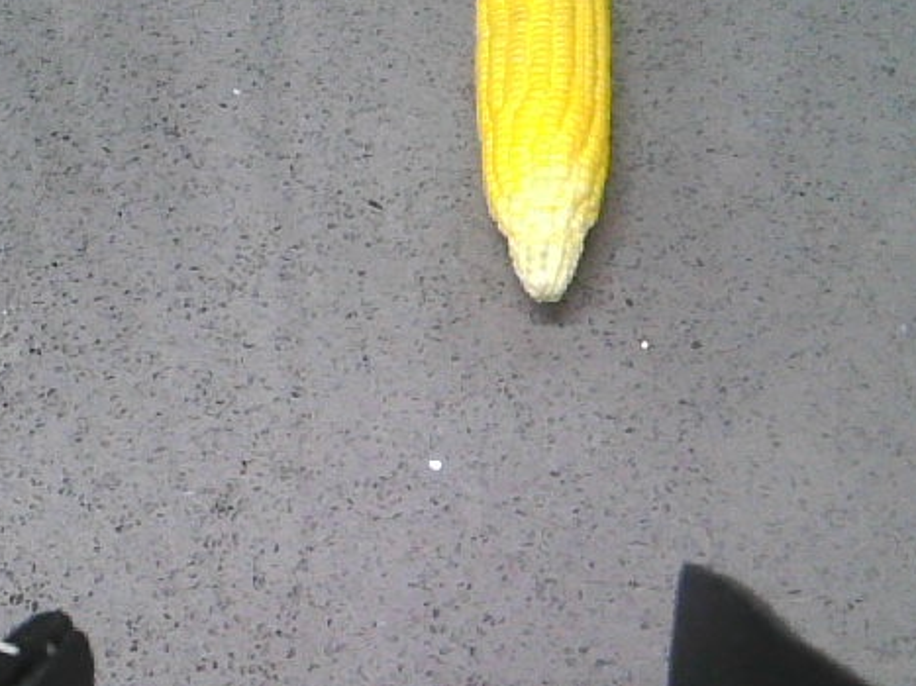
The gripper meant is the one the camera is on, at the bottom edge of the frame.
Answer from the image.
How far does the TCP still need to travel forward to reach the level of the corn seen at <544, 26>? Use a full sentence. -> The along-axis distance from the fingertips to the corn seen at <544, 26> works out to 10.7 in.
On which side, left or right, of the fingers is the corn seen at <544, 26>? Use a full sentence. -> The corn seen at <544, 26> is positioned to the gripper's right.
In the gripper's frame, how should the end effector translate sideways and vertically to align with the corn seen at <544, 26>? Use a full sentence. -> To line the gripper up with the corn seen at <544, 26> in its own frame, it should move 2.2 in right and 3.1 in up.
